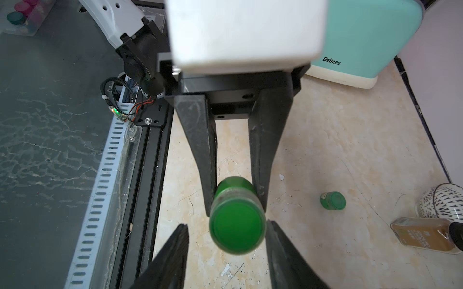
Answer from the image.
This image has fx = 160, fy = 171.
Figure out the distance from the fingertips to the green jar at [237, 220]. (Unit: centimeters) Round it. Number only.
1

